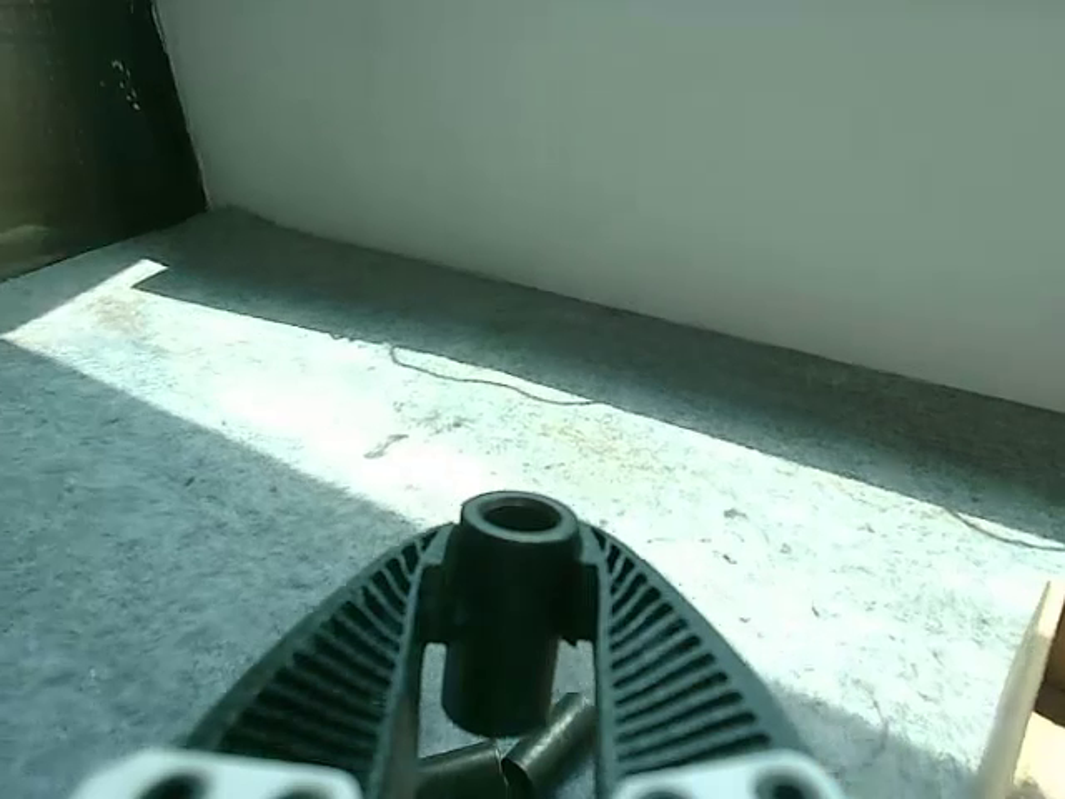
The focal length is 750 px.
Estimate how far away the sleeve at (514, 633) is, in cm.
12.0
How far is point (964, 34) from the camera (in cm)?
36.8
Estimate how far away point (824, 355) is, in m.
0.486
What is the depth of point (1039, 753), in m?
0.254
